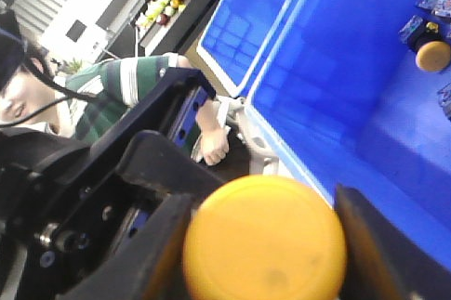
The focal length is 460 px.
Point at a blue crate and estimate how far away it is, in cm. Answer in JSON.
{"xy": [342, 101], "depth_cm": 58.2}
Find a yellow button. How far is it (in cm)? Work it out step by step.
Position in the image: (263, 257)
Endpoints: (183, 254), (346, 254)
Size in the image = 346 - 183 = 163 px
Actual size ≈ 3.5 cm
Distance from the camera = focal length × actual size / size in the image = 460 × 3.5 / 163 = 9.9 cm
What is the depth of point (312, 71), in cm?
56.1
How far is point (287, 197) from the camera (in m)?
0.106
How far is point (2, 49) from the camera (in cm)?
16.1
